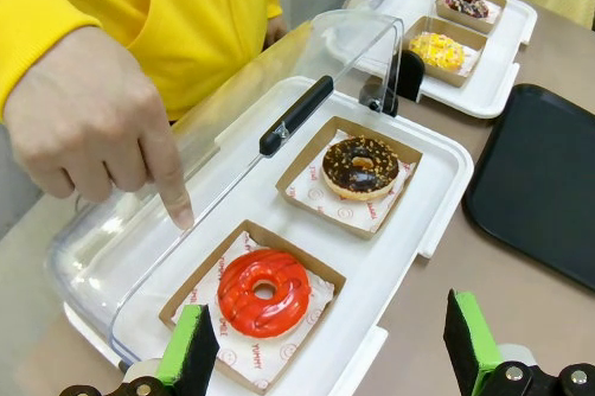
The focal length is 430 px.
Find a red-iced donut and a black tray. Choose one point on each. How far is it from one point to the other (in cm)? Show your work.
Red-iced donut: at (257, 317), depth ≈ 38.4 cm
Black tray: at (552, 190), depth ≈ 52.9 cm
Offset in the image plane ≈ 41.0 cm
Depth offset = 52.9 - 38.4 = 14.5 cm
Total distance = √(offset in the image plane² + depth offset²) = √(41.0² + 14.5²) = 43.5 cm
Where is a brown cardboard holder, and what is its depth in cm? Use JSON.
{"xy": [266, 237], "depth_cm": 45.3}
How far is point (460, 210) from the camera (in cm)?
50.9
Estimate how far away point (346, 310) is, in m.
0.42
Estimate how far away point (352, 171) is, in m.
0.51
